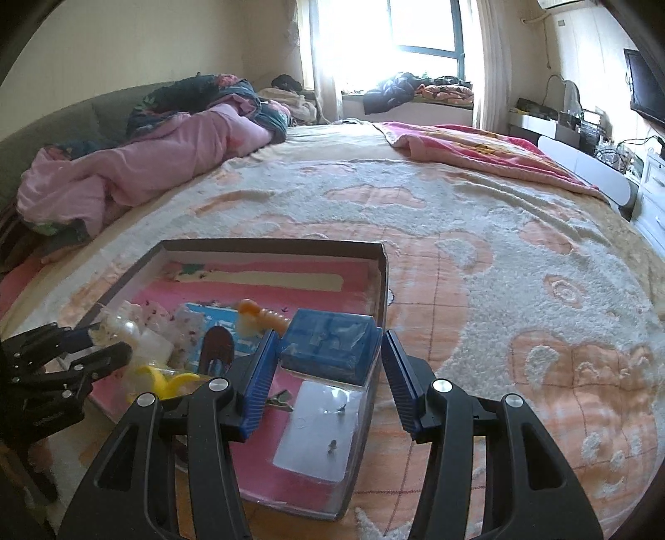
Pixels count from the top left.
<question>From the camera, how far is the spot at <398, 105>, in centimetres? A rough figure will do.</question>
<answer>roughly 208 cm</answer>
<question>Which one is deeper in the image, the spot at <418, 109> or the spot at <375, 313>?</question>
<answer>the spot at <418, 109></answer>
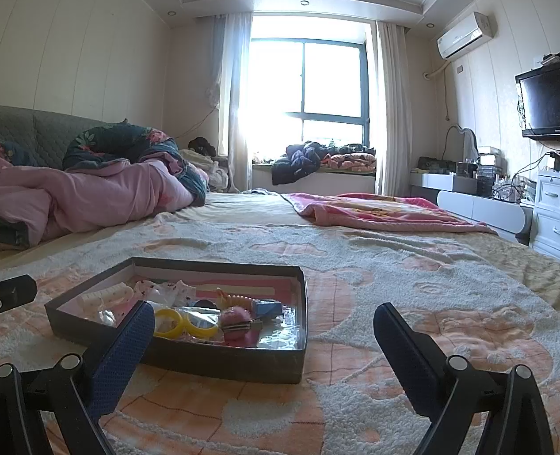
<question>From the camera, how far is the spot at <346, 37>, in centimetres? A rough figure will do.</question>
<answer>roughly 295 cm</answer>
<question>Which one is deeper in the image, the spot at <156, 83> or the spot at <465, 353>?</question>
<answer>the spot at <156, 83></answer>
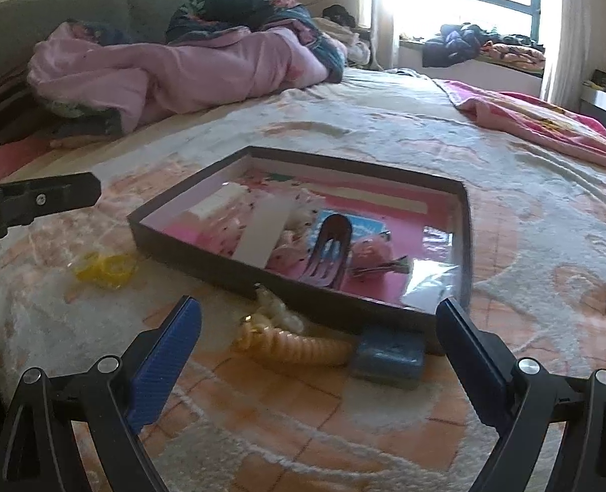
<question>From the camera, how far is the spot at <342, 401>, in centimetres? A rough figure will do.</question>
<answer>roughly 16 cm</answer>
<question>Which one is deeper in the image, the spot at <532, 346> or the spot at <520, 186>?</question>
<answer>the spot at <520, 186></answer>
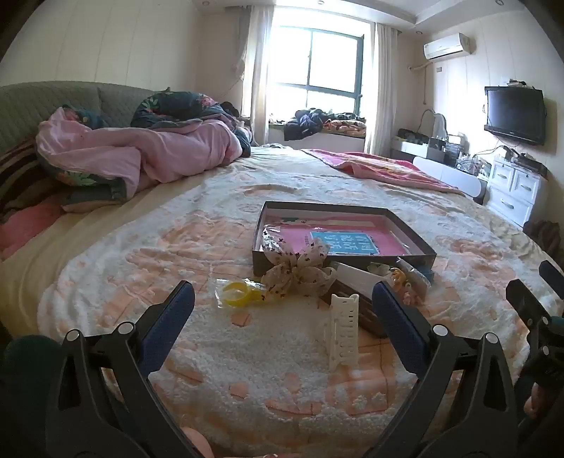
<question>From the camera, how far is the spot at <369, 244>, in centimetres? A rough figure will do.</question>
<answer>roughly 39 cm</answer>
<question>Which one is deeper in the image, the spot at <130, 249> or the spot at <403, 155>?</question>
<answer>the spot at <403, 155></answer>
